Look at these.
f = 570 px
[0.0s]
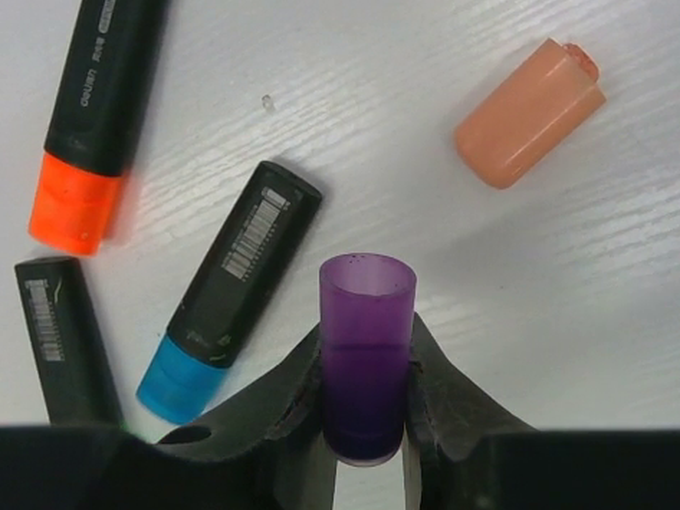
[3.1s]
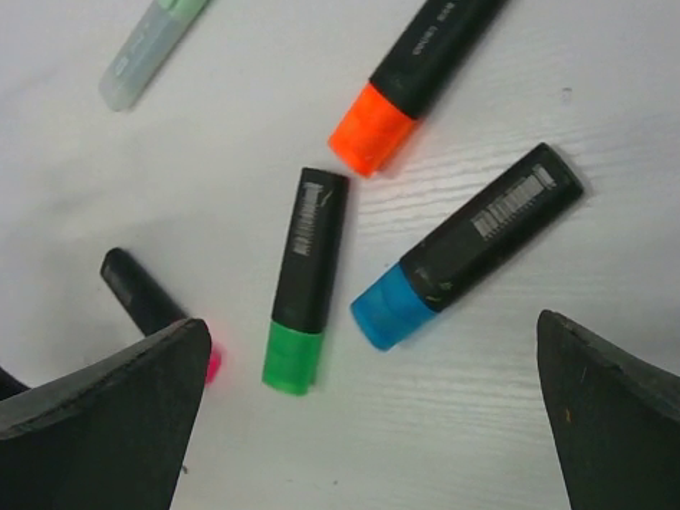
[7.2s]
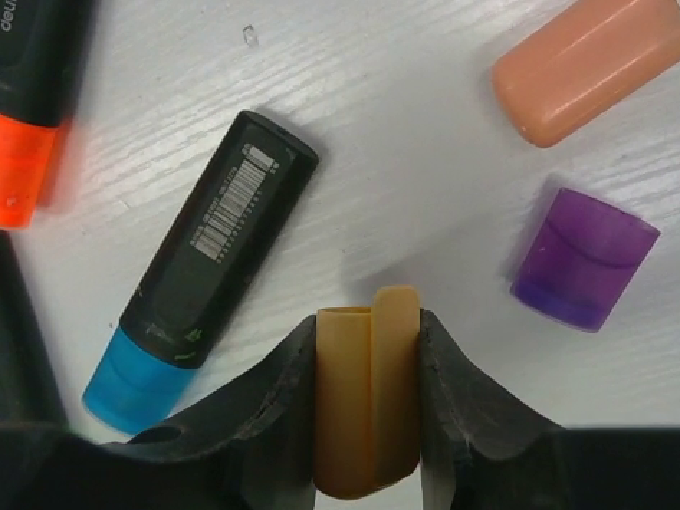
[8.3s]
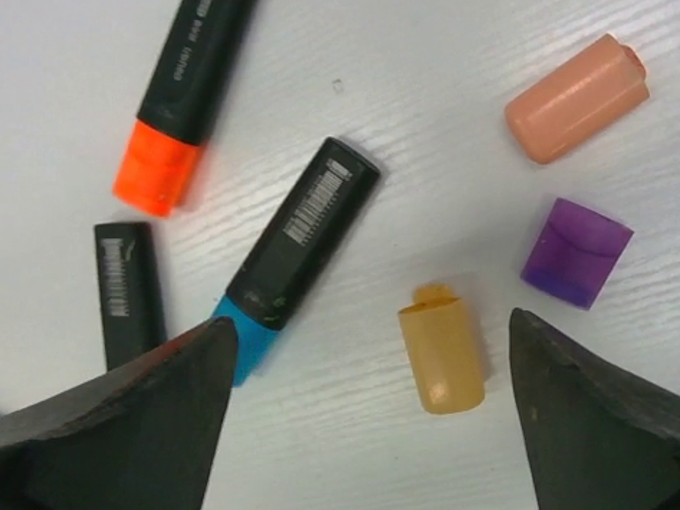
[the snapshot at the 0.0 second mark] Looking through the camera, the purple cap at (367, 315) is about ninety-nine millimetres away.
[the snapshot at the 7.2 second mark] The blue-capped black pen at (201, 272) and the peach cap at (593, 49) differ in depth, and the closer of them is the peach cap.
